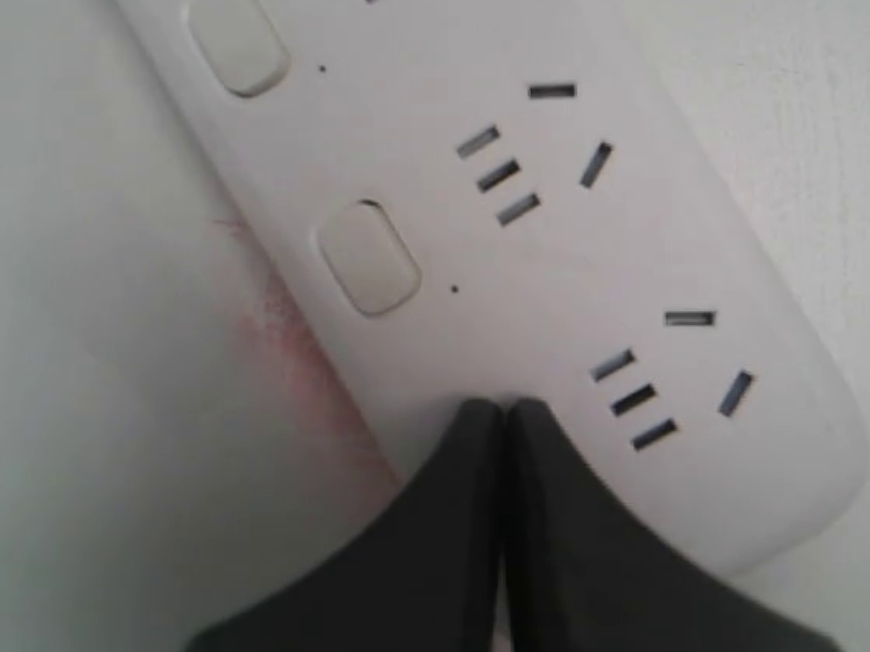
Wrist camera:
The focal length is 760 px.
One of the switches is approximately 1.2 centimeters in width.
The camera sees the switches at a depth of 12.3 centimeters.
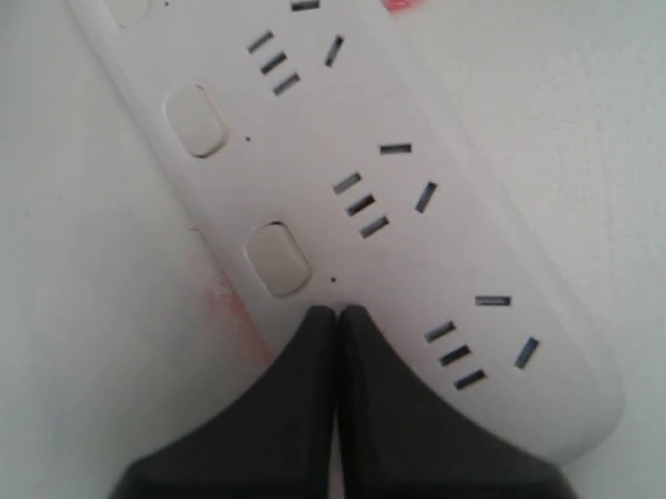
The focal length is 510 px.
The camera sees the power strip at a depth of 12.3 centimeters.
